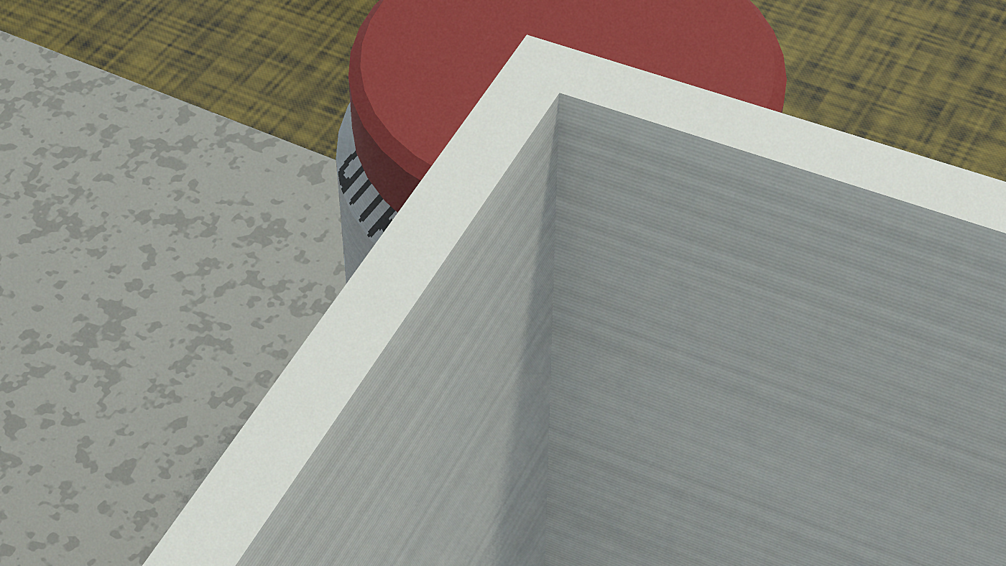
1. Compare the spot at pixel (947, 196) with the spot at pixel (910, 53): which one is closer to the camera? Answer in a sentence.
Comparing the spot at pixel (947, 196) and the spot at pixel (910, 53), the smaller distance from the camera belongs to the spot at pixel (947, 196).
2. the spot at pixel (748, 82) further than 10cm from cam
Yes
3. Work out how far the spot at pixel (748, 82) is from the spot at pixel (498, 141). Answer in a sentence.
The estimated distance from the spot at pixel (498, 141) to the spot at pixel (748, 82) is 10.2cm.
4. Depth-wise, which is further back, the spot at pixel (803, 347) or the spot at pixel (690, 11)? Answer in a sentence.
Comparing how far the spot at pixel (803, 347) and the spot at pixel (690, 11) are from the camera, the farther is the spot at pixel (690, 11).
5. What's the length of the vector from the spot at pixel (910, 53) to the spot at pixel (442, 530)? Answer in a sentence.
The actual distance between the spot at pixel (910, 53) and the spot at pixel (442, 530) is close to 125.1cm.
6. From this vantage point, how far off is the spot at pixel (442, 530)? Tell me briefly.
The spot at pixel (442, 530) is at a depth of 23.7cm.
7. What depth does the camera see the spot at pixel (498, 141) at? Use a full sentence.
The camera's distance to the spot at pixel (498, 141) comes out to 21.8cm.
